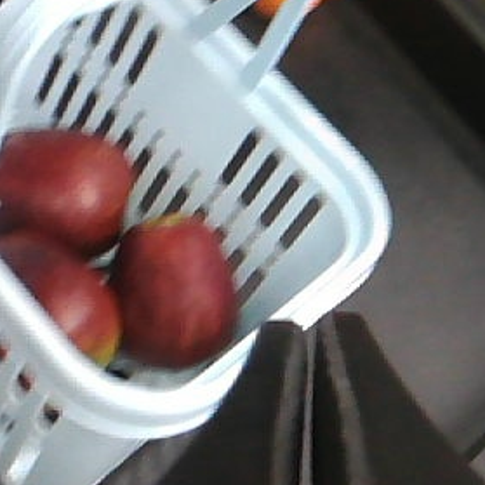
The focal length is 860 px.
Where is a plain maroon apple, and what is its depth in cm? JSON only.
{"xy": [171, 273], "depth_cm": 44.2}
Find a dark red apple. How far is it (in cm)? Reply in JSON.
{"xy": [59, 183], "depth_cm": 44.8}
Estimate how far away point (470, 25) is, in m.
0.795
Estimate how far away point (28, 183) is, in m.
0.445
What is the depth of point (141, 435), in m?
0.315
